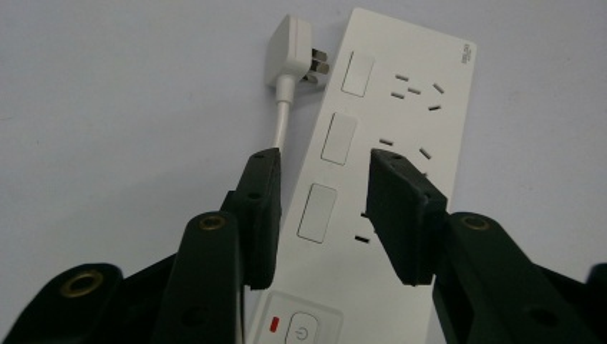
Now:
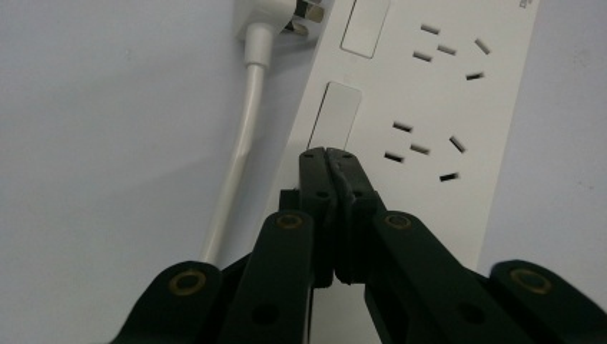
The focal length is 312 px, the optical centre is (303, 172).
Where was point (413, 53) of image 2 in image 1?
[391, 93]
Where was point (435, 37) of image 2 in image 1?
[406, 83]
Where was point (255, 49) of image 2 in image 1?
[283, 91]
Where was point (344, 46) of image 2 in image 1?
[343, 89]
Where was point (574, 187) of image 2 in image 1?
[518, 188]
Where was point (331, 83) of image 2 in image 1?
[336, 114]
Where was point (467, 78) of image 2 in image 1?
[429, 109]
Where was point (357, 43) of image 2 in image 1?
[352, 87]
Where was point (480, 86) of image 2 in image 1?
[438, 115]
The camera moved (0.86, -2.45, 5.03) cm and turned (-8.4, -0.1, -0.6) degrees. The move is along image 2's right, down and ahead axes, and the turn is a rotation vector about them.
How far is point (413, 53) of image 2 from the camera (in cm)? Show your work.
In image 1: (391, 93)
Lens distortion: small
With the camera's turn undone = (391, 93) rotated by (8.4, 0.1, 0.6) degrees = (397, 43)
Disparity in x = 397 - 413 = -16 px
Pixels from centre = 397 - 303 = 94 px
Depth = (focal length × move right - pixels from centre × move ahead) / disparity = (312 × 0.86 - 94 × 5.03) / (-16) = (268.32 - 472.82) / (-16) = -204.5 / (-16) = 12.8 cm
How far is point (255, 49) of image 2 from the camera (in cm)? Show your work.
In image 1: (283, 91)
Lens distortion: small
With the camera's turn undone = (283, 91) rotated by (8.4, 0.1, 0.6) degrees = (284, 40)
Disparity in x = 284 - 255 = 29 px
Pixels from centre = 284 - 303 = -19 px
Depth = (focal length × move right - pixels from centre × move ahead) / disparity = (312 × 0.86 - (-19) × 5.03) / 29 = (268.32 - (-95.57)) / 29 = 363.89 / 29 = 12.5 cm
